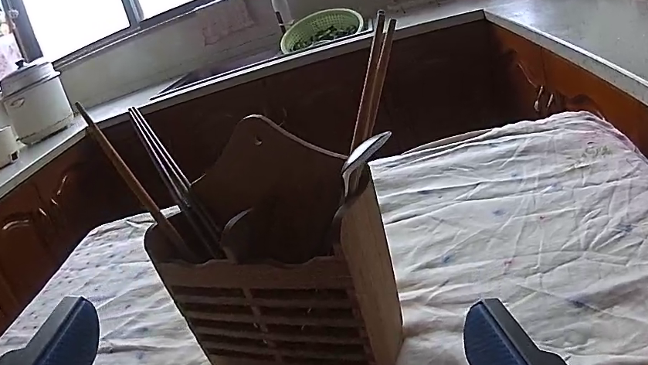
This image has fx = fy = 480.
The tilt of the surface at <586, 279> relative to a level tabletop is 0 deg.
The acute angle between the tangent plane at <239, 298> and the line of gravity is 1 deg.
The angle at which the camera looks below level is 24 deg.
